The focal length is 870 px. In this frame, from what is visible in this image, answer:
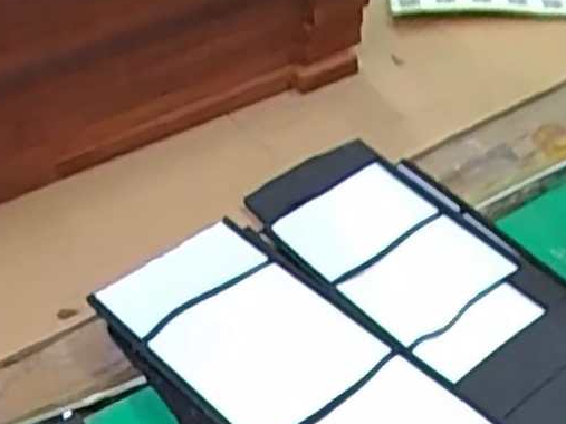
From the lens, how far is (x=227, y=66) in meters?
0.644

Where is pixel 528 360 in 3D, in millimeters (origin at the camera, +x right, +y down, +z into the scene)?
(126, 76, 435)

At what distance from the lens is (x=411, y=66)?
2.295 feet

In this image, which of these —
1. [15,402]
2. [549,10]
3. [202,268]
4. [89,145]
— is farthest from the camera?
[549,10]

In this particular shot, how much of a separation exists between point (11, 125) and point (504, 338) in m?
0.334

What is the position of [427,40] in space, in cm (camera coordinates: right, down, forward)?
(12.0, -14.3, 72.0)

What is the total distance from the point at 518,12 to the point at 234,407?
0.450 m

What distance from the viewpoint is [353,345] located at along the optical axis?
45.8 centimetres

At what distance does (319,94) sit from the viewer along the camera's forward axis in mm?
682

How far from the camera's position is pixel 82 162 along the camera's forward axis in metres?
0.612

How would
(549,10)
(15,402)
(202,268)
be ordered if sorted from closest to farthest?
(15,402) → (202,268) → (549,10)

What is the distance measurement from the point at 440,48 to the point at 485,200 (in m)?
0.197

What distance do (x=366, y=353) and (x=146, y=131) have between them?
10.66 inches

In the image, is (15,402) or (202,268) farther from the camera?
(202,268)

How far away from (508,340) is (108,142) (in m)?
0.317

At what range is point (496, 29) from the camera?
728 mm

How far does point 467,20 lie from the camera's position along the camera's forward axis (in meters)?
0.737

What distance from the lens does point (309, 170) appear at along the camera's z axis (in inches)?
22.75

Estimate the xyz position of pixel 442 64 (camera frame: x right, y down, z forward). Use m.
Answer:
(0.129, -0.119, 0.693)

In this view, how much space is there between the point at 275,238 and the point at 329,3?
8.06 inches

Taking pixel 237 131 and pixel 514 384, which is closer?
pixel 514 384

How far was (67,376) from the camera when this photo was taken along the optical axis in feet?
1.585

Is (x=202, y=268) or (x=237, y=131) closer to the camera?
(x=202, y=268)
